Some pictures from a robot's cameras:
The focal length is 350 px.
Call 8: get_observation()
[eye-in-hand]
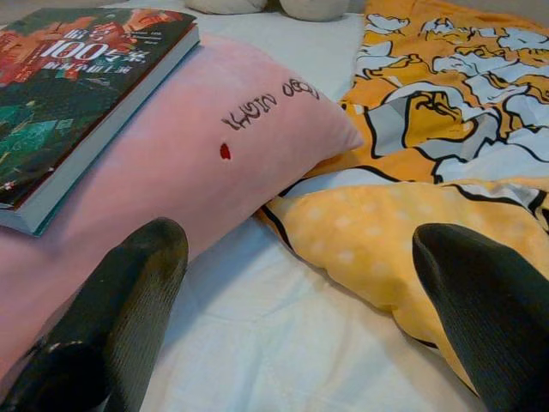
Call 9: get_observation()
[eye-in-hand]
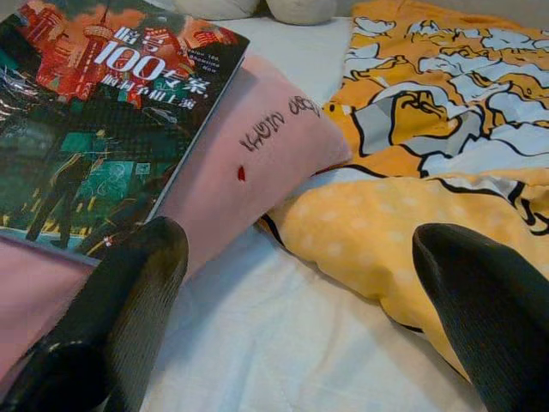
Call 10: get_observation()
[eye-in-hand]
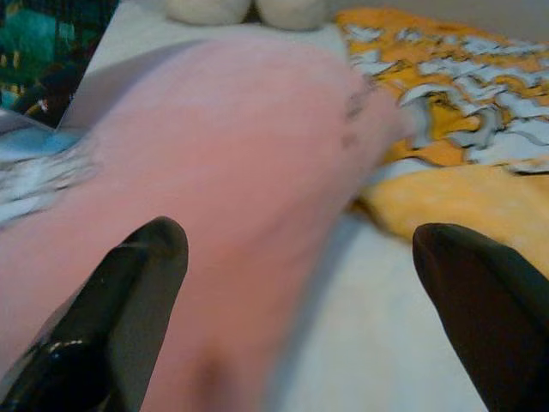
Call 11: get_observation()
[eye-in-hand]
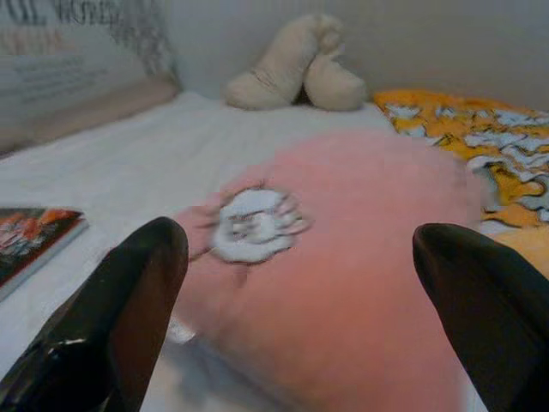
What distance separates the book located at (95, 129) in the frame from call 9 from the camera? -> Estimated at 20.2 cm.
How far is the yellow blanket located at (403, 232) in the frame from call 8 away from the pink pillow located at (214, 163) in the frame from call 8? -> 13.5 cm or so.
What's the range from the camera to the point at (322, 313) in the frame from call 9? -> Approximately 24.2 cm.
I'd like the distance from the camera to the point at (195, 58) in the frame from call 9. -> It's about 24.5 cm away.
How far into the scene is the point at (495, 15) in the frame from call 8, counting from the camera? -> I'd estimate 94.5 cm.
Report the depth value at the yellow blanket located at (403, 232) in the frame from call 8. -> Depth: 23.9 cm.
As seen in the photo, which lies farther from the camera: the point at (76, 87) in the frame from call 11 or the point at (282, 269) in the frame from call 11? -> The point at (76, 87) in the frame from call 11 is more distant.
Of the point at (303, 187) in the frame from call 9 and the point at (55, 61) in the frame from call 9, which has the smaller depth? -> It's the point at (55, 61) in the frame from call 9.
